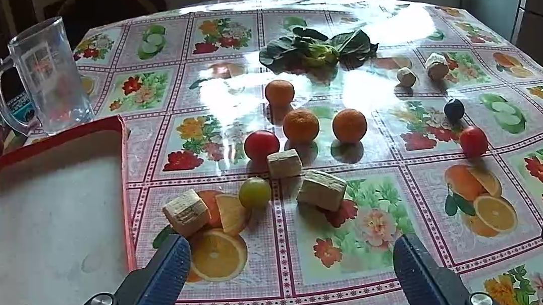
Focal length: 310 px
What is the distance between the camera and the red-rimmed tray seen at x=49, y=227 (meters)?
0.229
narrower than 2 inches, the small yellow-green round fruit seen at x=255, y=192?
Yes
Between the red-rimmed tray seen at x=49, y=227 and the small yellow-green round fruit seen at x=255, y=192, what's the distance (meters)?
0.210
